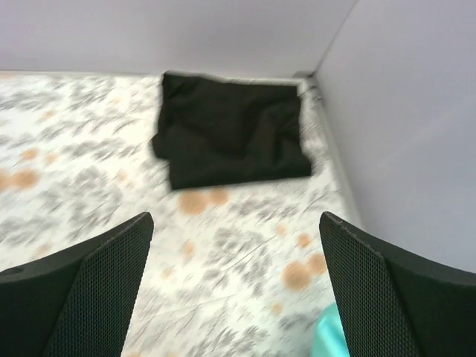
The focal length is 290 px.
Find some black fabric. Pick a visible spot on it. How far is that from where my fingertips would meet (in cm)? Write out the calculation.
Where the fingertips would meet: pixel (235, 219), depth ≈ 14.9 cm
Black fabric: pixel (225, 133), depth ≈ 45.7 cm
Forward = object depth − fingertip depth = 45.7 − 14.9 = 30.8 cm
Right of the fingertips ≈ -1.8 cm
Down from the fingertips ≈ -9.5 cm
Total distance = √(forward² + right² + down²) = √(30.8² + (-1.8)² + (-9.5)²) = 32.3 cm
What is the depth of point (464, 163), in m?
0.328
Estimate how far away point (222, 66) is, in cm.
53.2
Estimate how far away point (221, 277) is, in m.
0.390
